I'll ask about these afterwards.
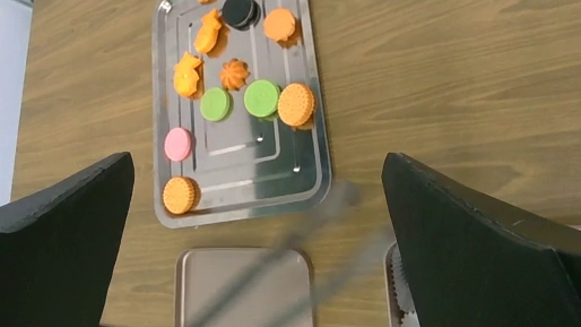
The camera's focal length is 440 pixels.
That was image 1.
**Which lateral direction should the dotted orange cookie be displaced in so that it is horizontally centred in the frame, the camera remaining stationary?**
Right.

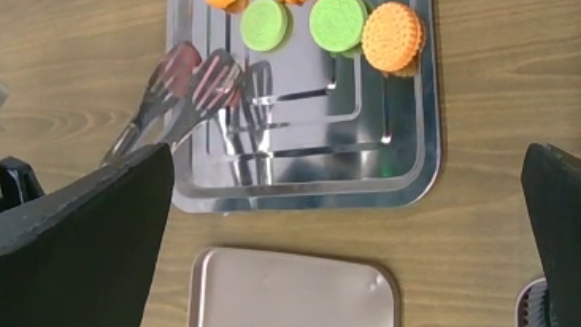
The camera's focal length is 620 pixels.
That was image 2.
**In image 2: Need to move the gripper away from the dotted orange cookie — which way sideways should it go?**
Left.

